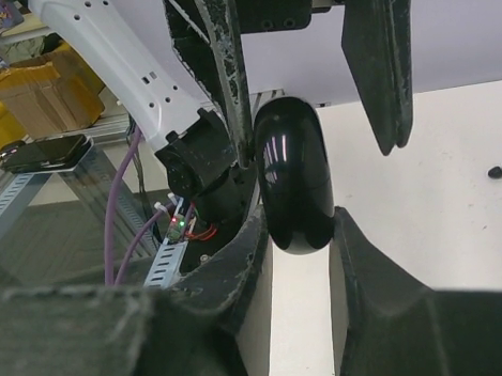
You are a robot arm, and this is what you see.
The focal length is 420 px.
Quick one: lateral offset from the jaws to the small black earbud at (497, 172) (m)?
right: 0.228
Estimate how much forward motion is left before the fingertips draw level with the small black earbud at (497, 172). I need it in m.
0.228
